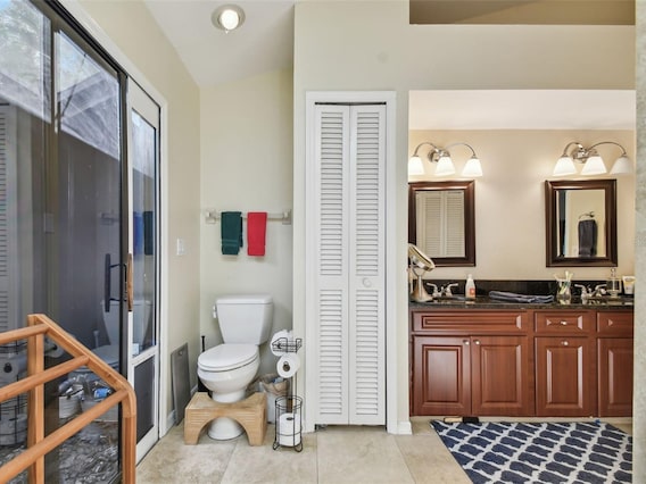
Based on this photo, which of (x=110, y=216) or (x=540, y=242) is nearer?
(x=110, y=216)

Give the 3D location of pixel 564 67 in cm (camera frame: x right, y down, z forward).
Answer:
(163, -118, 249)

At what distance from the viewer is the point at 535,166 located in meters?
3.15

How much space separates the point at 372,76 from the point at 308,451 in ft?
7.94

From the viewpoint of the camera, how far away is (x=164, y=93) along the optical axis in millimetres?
2299

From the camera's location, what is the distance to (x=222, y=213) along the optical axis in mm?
2923

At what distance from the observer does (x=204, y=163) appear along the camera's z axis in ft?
9.82

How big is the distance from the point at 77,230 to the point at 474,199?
2.88 meters

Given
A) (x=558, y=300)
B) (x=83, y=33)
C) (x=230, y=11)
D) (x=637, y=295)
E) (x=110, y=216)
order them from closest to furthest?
(x=637, y=295), (x=83, y=33), (x=110, y=216), (x=230, y=11), (x=558, y=300)

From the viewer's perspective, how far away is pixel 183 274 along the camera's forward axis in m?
2.60

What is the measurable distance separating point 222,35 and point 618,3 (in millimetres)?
2874

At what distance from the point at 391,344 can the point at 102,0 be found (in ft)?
7.99

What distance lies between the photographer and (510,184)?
3143 millimetres

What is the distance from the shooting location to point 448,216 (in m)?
3.14

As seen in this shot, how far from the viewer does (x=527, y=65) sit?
8.13ft

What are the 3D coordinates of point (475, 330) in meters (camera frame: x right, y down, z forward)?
(1.06, 0.61, 2.54)

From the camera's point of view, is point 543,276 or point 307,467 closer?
point 307,467

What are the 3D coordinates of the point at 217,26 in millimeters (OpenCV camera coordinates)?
(-694, -1418, 2336)

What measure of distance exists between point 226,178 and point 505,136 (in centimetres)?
241

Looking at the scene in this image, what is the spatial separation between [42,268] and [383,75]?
2.21m

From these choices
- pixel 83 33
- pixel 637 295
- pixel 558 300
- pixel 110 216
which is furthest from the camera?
pixel 558 300

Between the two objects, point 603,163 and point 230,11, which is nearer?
point 230,11

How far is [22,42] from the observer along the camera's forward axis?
1.23 metres
